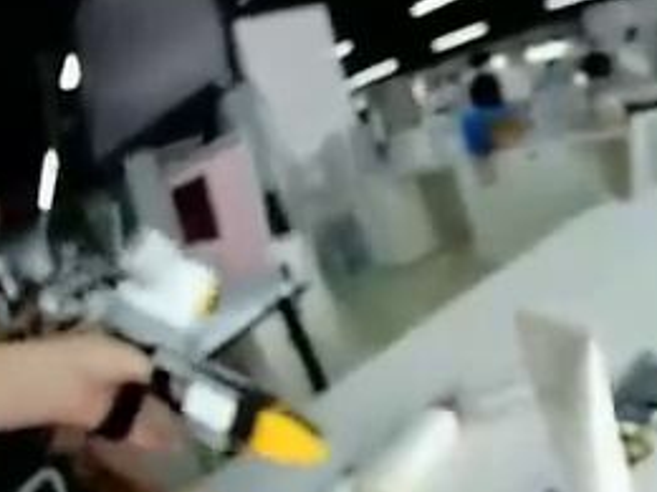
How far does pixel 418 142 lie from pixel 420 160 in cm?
12.0

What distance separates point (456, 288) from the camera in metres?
3.131

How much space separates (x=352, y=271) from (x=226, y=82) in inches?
150.95

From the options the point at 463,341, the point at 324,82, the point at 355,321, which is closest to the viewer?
the point at 463,341

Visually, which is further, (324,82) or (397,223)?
(324,82)

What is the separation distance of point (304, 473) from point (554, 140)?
2470 millimetres

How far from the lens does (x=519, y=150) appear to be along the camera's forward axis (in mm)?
2737

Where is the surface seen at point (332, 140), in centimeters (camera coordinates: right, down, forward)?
(0.4, -84.7, 431.3)

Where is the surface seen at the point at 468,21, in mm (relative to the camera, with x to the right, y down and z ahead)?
(1237, -2231, 4843)

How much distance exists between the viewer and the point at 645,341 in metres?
0.513

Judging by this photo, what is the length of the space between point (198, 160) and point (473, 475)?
69.2 cm

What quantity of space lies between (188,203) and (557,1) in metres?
4.518

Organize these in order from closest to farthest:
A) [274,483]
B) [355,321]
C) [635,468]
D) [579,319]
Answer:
[635,468]
[274,483]
[579,319]
[355,321]

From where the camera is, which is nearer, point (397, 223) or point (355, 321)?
point (355, 321)

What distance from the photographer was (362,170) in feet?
13.835

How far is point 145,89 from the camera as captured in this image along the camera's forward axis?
32.11 inches

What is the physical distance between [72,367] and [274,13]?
484.8cm

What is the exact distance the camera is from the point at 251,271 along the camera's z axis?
2.865 ft

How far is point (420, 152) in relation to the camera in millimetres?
3458

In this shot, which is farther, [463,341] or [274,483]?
[463,341]

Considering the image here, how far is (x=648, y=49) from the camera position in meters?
3.829

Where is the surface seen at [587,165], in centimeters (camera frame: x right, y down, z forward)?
(127.7, -42.5, 244.7)

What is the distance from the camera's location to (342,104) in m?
4.795
